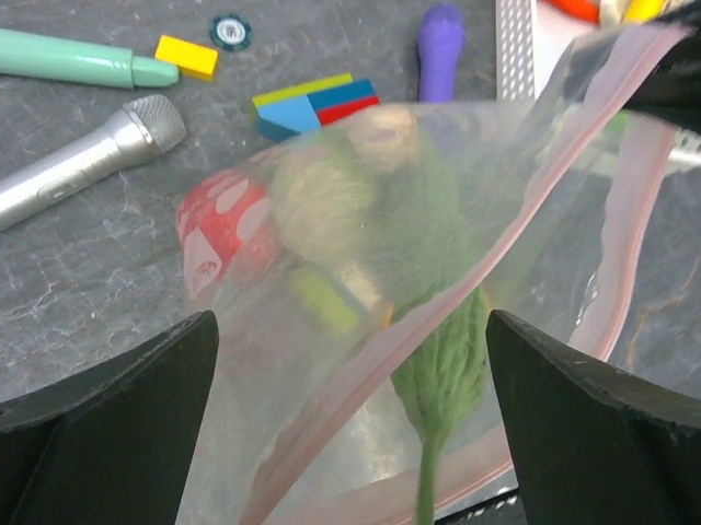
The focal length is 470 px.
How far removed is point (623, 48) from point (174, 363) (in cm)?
14.8

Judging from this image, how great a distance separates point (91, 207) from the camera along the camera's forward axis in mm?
385

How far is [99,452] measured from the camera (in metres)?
0.082

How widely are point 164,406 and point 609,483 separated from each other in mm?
91

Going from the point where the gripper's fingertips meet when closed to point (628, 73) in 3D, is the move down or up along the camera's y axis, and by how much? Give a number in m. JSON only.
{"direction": "up", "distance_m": 0.071}

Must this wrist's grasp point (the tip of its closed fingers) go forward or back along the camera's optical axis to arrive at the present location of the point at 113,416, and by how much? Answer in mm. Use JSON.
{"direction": "back", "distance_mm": 63}

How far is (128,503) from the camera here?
0.301 ft

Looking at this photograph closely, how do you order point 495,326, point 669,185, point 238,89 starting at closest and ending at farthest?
point 495,326 → point 238,89 → point 669,185

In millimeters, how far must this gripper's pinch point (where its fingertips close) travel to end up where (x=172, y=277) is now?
279

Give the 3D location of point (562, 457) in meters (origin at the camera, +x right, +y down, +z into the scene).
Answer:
(0.043, 0.040, 0.096)

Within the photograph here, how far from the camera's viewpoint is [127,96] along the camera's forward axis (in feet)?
1.359

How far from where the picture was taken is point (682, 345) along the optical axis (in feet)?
1.625

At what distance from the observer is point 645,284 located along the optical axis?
502 millimetres

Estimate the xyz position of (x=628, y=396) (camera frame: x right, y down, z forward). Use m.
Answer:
(0.049, 0.024, 0.082)

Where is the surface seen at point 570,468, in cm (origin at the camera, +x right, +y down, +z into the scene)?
(4.3, 4.1, 9.2)

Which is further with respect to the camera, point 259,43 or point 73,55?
point 259,43

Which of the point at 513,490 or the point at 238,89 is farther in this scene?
the point at 238,89

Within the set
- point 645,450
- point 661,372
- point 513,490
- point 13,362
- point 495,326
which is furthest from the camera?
point 661,372

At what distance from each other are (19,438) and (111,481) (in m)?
0.028

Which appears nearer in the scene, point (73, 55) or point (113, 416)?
point (113, 416)

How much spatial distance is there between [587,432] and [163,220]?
375mm

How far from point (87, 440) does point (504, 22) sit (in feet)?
1.856

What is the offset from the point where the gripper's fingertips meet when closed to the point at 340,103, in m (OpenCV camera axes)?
(-0.010, -0.163, 0.278)

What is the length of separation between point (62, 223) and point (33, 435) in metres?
0.366

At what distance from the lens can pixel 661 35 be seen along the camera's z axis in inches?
4.84

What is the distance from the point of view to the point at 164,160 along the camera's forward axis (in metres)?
0.409

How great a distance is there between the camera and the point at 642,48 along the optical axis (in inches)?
4.98
